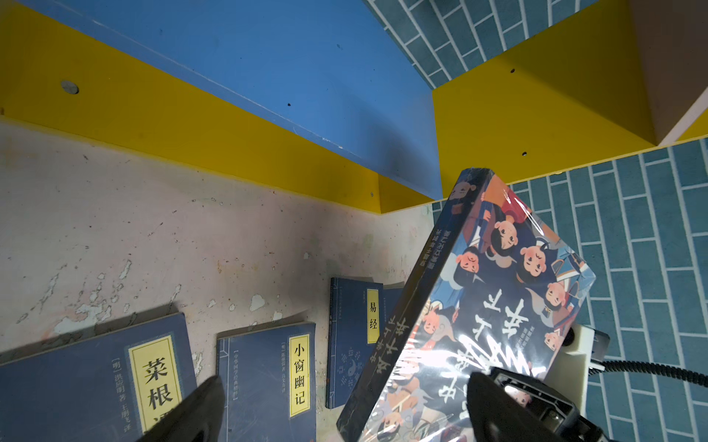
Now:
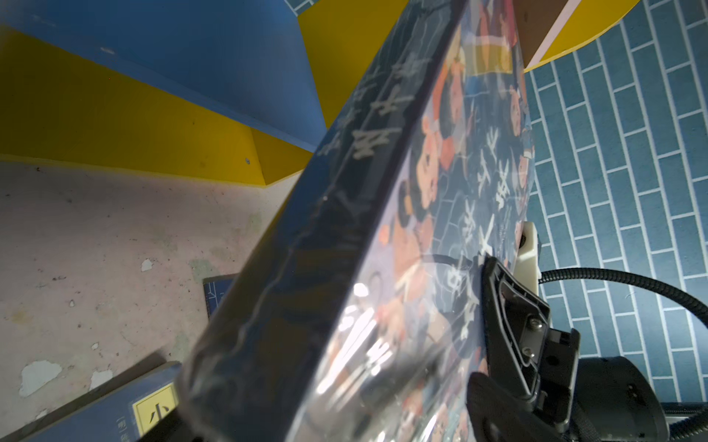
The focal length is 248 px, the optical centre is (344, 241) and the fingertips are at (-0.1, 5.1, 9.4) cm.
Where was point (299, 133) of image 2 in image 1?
[421, 183]
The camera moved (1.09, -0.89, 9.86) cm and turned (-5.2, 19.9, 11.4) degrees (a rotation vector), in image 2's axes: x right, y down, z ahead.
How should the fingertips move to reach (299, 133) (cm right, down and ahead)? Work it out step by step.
In image 1: (421, 183)
Lens distortion: small, but non-square pixels can throw off triangulation
Depth ~ 29.3 cm
Right of the camera ~ -5.3 cm
Down from the camera ~ -12.0 cm
From the fingertips = (right, down, depth) - fingertips = (-5.3, -12.0, 29.3) - (-0.1, 5.1, 9.4) = (-5.2, -17.1, 19.9) cm
Between the fingers? no
